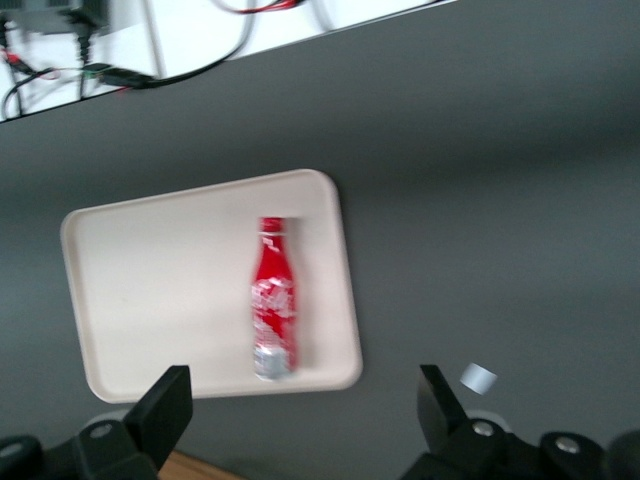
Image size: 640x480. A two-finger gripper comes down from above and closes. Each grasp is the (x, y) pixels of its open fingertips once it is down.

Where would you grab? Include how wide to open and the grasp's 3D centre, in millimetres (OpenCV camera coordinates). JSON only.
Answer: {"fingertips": [[248, 298], [304, 300]], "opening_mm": 71, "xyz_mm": [-60, 73, 480]}

